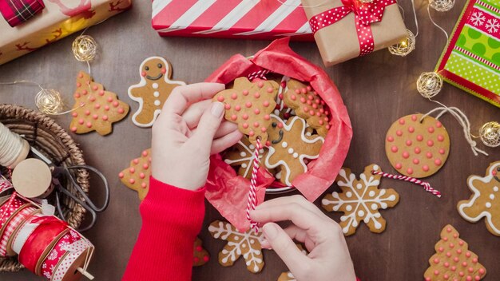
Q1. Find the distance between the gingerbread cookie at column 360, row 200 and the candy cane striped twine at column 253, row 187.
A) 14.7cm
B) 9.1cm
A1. A

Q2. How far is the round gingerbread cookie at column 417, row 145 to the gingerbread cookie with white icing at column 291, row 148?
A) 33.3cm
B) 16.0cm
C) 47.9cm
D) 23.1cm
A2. B

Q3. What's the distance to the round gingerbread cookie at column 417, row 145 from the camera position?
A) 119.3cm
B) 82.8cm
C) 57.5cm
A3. B

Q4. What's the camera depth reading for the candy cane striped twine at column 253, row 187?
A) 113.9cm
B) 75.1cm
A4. B

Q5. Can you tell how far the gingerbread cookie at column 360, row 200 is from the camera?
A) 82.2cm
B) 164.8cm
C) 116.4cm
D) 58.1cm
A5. A

